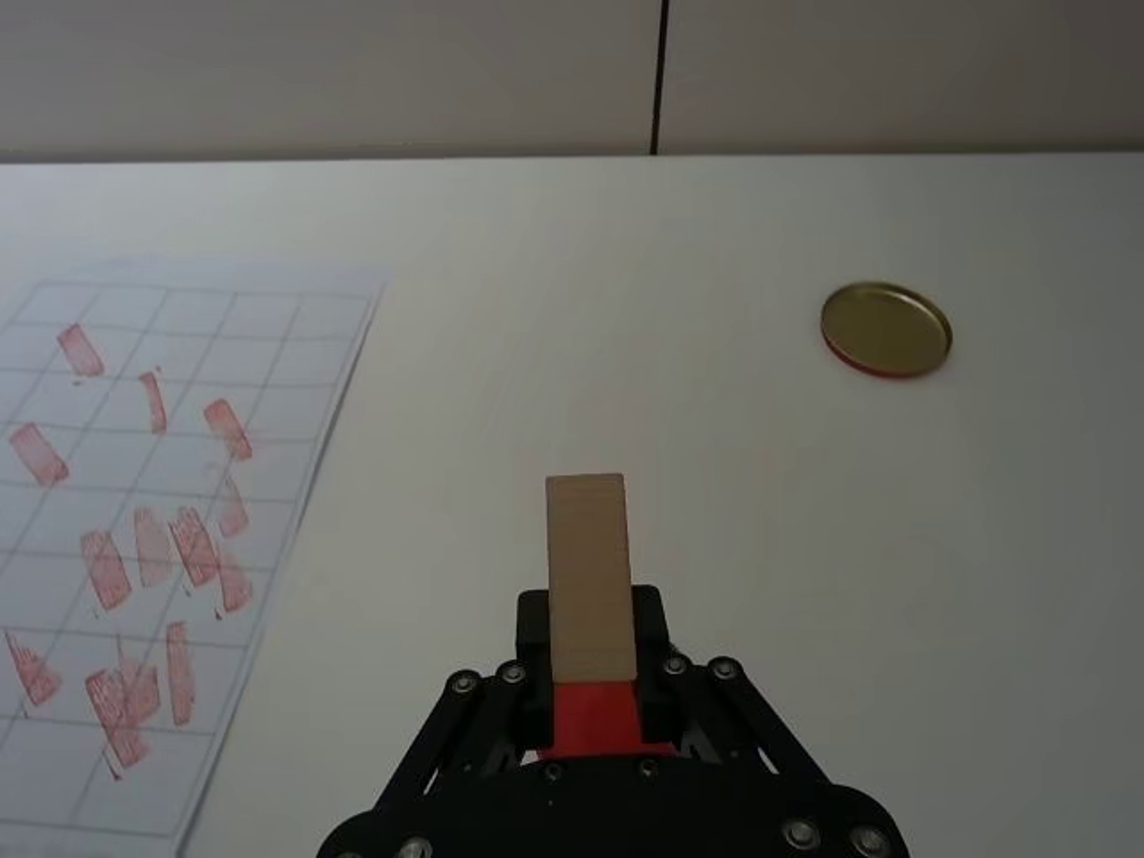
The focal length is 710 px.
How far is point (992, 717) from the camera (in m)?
0.25
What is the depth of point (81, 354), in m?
0.35
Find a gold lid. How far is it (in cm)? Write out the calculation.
Location: (883, 329)
Edge pixels: (821, 317), (952, 343)
Apparent size = √((952 - 821)² + (343 - 317)²) = 134 px
Real size ≈ 6.3 cm
Depth = focal length · real size / apparent size = 710 · 6.3 / 134 = 33.4 cm
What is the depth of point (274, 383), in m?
0.34
